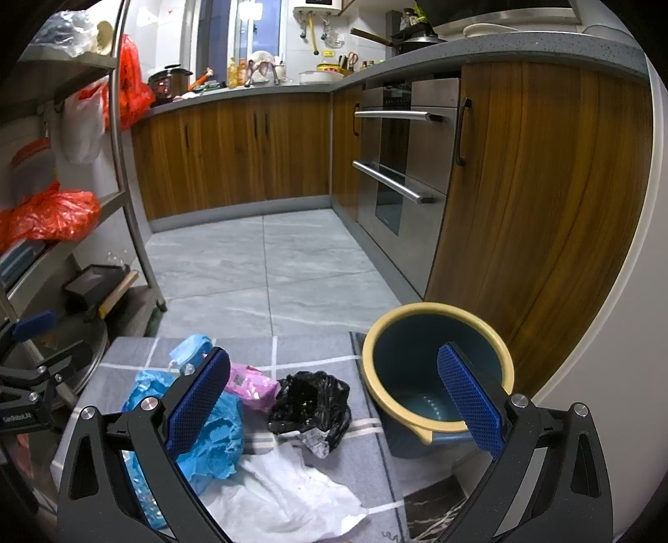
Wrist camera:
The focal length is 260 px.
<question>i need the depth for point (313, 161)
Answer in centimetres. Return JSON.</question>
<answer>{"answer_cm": 143.3}</answer>
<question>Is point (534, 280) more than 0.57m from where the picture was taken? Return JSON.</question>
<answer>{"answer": false}</answer>
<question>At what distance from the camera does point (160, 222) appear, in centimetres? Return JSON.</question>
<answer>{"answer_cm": 134.8}</answer>
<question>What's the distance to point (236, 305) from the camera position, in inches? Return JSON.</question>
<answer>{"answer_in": 33.8}</answer>
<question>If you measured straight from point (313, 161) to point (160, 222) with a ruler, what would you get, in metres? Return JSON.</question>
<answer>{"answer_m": 1.055}</answer>
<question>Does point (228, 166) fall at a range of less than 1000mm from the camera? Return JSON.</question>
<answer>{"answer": false}</answer>
